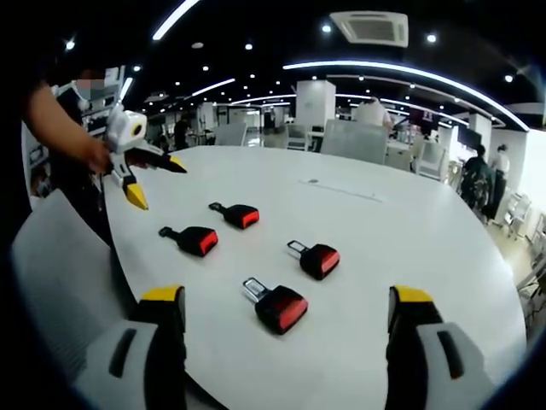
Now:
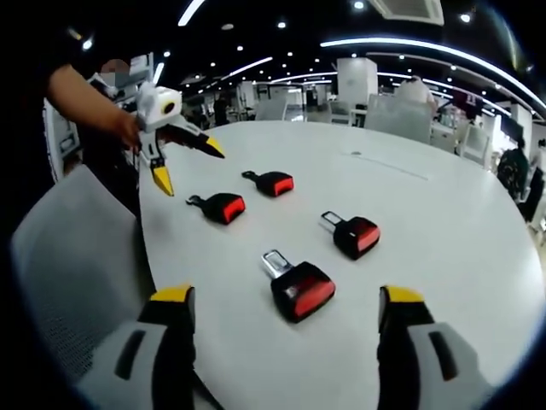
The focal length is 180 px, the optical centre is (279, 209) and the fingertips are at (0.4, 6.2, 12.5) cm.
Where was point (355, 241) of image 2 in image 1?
[319, 264]
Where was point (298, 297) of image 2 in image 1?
[280, 314]
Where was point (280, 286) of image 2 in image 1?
[262, 307]
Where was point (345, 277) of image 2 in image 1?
[313, 295]
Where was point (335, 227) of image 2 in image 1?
[300, 254]
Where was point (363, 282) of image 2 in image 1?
[330, 298]
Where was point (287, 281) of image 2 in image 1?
[268, 302]
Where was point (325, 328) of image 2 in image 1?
[303, 339]
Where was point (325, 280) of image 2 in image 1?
[299, 299]
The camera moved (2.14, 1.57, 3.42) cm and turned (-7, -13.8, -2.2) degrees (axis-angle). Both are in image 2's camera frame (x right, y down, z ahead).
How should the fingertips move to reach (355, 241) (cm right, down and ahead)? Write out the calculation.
Same point in image 1: (319, 264)
Lens distortion: small
With the camera's turn undone = (319, 264) rotated by (7, 13.8, 2.2) degrees = (364, 247)
Parallax in x = 364 - 355 = 9 px, too small to triangulate
Depth by eye ~ 18.9 cm
Right of the camera ~ 8.6 cm
Down from the camera ~ 3.6 cm
Offset = (right, down, depth) - fingertips = (8.6, 3.6, 18.9) - (0.4, 6.2, 12.5) = (8.2, -2.6, 6.4) cm
If I closed now, would that point be between the fingertips? no
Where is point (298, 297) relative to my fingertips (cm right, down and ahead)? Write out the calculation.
Same point in image 1: (280, 314)
Lens distortion: too large to triangulate
Depth by eye ~ 14.2 cm
Right of the camera ~ 1.6 cm
Down from the camera ~ 7.6 cm
Offset = (right, down, depth) - fingertips = (1.6, 7.6, 14.2) - (0.4, 6.2, 12.5) = (1.2, 1.4, 1.7) cm
If I closed now, would that point be between the fingertips? no
